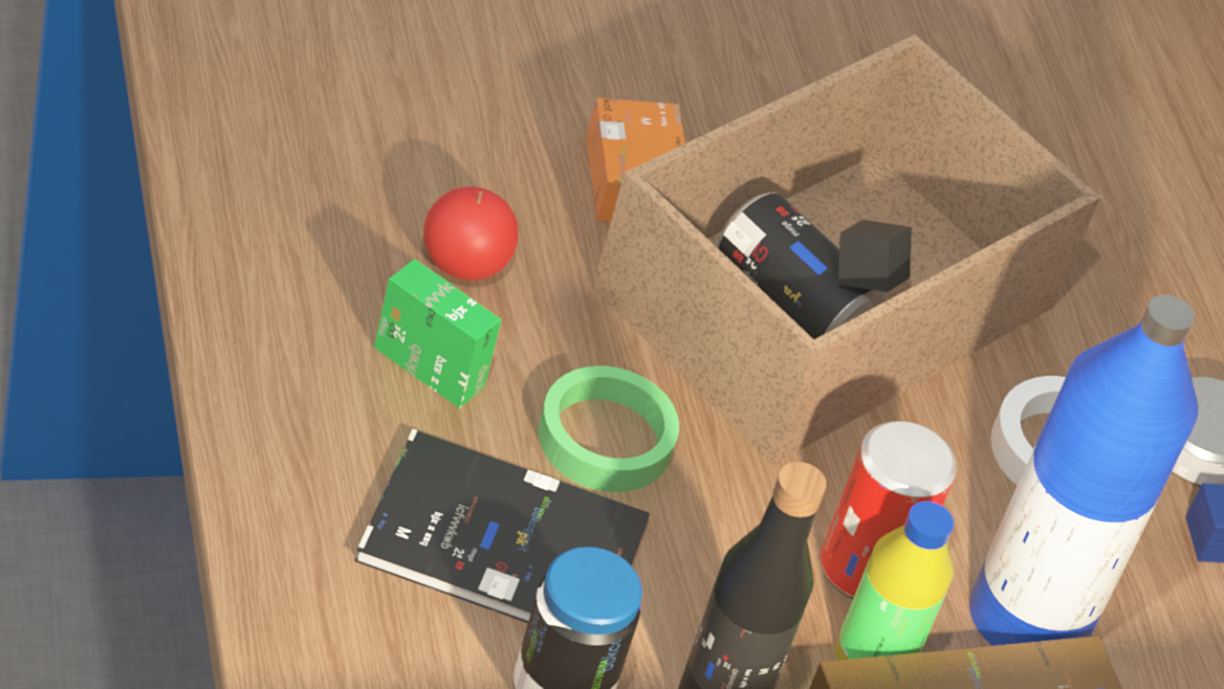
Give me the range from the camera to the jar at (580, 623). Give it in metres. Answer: That's 2.08 m.
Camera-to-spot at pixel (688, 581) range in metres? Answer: Around 2.26 m.
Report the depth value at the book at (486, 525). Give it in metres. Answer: 2.25 m or so.
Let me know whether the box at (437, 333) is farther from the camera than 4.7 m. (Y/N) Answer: N
